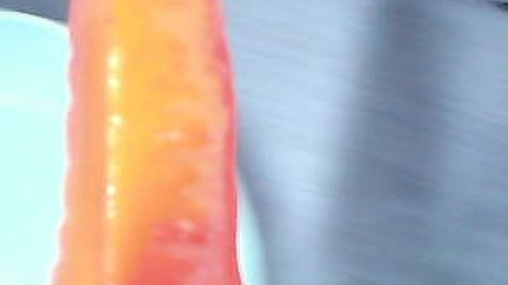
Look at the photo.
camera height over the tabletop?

251 millimetres

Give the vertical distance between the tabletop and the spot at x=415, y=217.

0 millimetres

